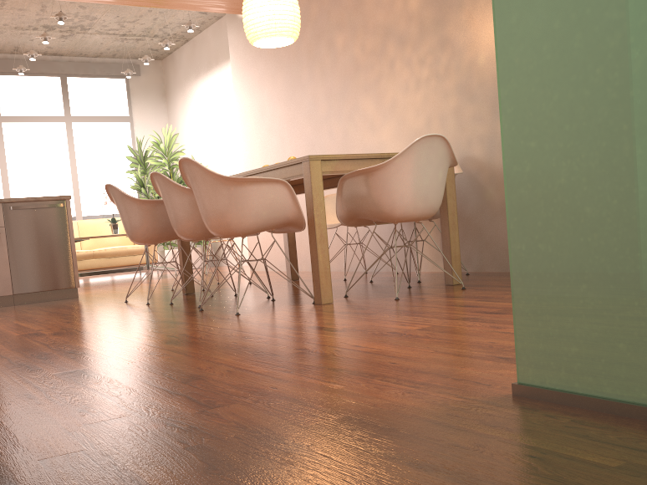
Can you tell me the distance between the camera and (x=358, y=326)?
3020 millimetres

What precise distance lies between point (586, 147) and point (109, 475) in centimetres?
109

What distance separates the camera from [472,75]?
5.33 meters

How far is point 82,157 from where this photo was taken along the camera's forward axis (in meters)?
11.5

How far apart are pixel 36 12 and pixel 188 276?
18.6ft

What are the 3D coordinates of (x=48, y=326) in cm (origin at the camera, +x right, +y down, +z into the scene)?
(-155, 47, 411)

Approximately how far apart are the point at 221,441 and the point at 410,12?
195 inches

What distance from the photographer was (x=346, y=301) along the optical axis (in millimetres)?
4094

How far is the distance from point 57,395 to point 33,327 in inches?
87.8

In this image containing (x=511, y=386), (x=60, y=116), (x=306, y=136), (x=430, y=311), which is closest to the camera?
(x=511, y=386)

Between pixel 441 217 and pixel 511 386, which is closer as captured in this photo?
pixel 511 386

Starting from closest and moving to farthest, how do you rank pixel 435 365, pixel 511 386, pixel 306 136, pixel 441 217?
pixel 511 386, pixel 435 365, pixel 441 217, pixel 306 136

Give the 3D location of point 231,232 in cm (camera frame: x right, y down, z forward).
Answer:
(-50, -6, 400)

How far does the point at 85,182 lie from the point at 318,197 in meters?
8.38

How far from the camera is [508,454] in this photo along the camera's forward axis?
1.25m

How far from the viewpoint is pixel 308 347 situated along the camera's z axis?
2.58 metres

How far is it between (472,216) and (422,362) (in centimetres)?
344

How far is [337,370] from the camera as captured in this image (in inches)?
83.2

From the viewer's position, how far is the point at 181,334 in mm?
3264

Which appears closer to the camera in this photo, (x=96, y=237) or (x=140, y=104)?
(x=96, y=237)

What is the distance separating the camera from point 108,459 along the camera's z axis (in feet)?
4.61

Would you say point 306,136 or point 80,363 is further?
point 306,136

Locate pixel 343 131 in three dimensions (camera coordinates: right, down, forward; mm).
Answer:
(183, -994, 6741)
